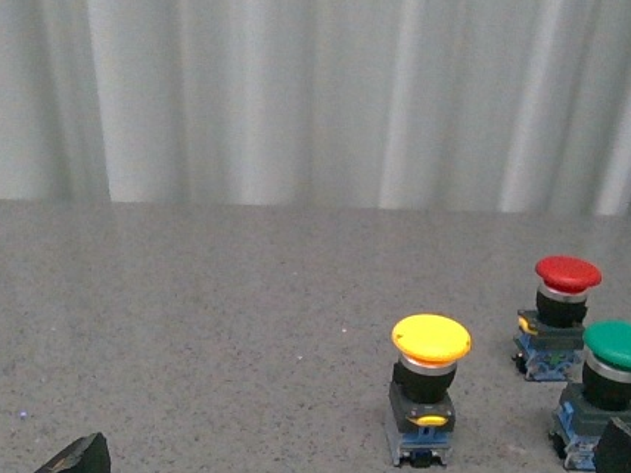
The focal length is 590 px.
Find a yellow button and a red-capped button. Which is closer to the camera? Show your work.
Yellow button: at (434, 341), depth ≈ 28.7 cm
Red-capped button: at (569, 274), depth ≈ 35.4 cm
Comparison: 28.7 < 35.4
Answer: yellow button
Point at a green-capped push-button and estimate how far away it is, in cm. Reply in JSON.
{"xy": [624, 345], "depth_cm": 28.3}
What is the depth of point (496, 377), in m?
0.387
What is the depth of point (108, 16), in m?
0.591
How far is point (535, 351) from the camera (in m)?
0.374
